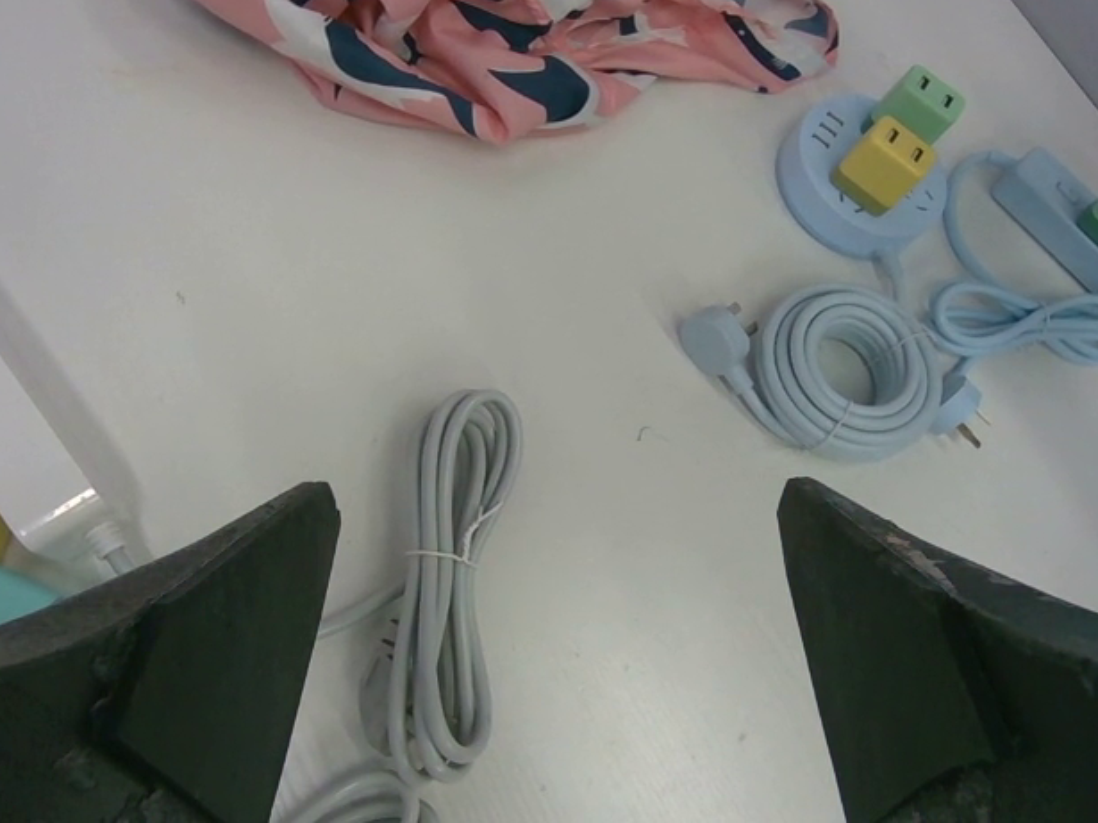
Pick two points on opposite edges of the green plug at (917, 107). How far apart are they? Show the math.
Actual size ≈ 4.1 cm
Edges: (892, 87), (945, 129)
Size in the image = √((945 - 892)² + (129 - 87)²) = 68 px
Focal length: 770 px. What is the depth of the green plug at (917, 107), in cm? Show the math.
Depth = focal length · actual size / size in the image = 770 · 4.1 / 68 = 46.4 cm
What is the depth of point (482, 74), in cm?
41.1
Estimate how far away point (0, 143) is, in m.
0.382
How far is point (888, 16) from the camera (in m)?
0.590
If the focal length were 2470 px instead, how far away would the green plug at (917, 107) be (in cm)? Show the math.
Depth = focal length · actual size / size in the image = 2470 · 4.1 / 68 = 148.9 cm
